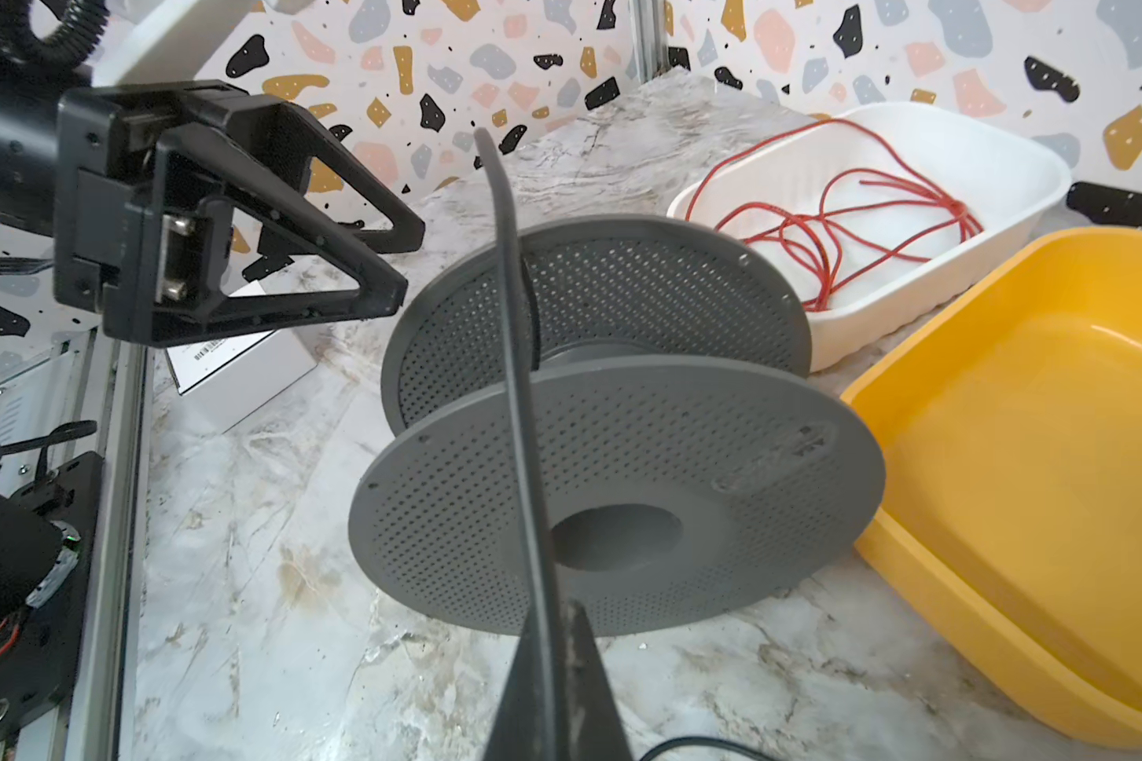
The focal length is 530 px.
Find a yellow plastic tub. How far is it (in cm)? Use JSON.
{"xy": [1094, 417], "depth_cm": 29.5}
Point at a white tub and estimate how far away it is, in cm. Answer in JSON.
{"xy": [1000, 171], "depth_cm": 38.3}
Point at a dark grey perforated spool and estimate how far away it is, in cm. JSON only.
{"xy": [706, 440], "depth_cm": 15.9}
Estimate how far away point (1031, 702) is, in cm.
21.1
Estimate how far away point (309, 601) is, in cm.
32.8
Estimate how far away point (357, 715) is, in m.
0.280
